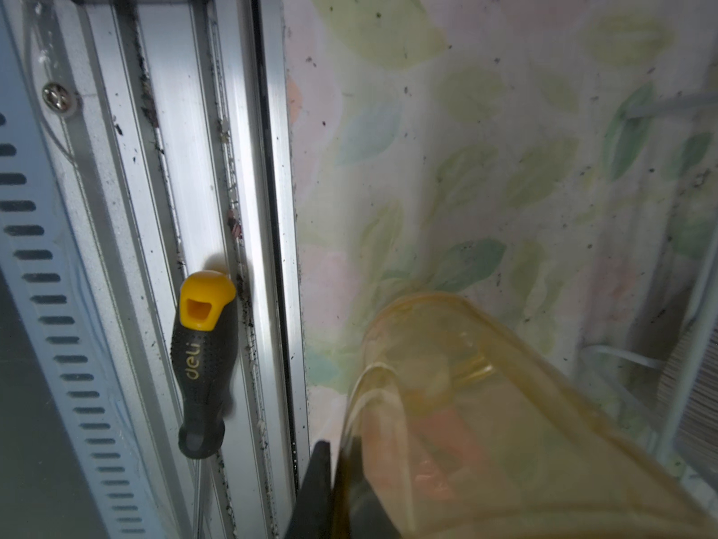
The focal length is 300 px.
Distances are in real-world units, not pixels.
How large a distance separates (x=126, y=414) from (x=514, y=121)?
249 mm

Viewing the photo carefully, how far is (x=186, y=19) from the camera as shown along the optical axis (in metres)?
0.120

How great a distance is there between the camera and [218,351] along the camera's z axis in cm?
13.3

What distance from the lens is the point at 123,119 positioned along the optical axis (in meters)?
0.126

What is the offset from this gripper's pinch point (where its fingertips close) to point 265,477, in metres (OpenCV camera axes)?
(-0.056, 0.076, 0.101)

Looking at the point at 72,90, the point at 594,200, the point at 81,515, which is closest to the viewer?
the point at 72,90

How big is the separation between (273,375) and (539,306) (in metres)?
0.151

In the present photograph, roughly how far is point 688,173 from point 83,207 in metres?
0.280

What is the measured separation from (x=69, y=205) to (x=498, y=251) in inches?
8.05

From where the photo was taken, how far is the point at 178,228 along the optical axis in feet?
0.464

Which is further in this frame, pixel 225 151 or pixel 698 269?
pixel 698 269

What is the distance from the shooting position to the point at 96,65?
119 mm

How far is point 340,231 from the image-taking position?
147 millimetres

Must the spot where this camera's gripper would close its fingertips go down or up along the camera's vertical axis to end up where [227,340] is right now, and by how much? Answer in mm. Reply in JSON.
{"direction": "up", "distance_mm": 24}

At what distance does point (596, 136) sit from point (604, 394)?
13.9cm

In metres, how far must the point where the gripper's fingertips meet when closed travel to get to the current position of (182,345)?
0.083

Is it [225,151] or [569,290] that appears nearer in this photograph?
[225,151]

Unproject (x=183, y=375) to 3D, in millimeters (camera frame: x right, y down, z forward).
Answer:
(-81, 46, 131)

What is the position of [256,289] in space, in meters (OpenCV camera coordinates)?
(-0.054, 0.010, 0.154)

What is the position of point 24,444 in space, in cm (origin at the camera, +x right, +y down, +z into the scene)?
(-20.4, 9.9, 16.4)

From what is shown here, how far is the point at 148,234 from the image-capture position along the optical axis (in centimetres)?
13.9

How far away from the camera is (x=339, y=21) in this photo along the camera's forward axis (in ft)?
0.404

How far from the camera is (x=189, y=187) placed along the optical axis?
13.7cm

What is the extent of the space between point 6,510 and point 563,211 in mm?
379

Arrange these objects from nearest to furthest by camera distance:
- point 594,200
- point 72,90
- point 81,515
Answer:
1. point 72,90
2. point 594,200
3. point 81,515

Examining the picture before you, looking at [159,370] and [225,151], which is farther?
[159,370]

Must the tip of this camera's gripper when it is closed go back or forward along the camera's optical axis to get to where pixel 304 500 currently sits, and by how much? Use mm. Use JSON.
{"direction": "back", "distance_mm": 25}
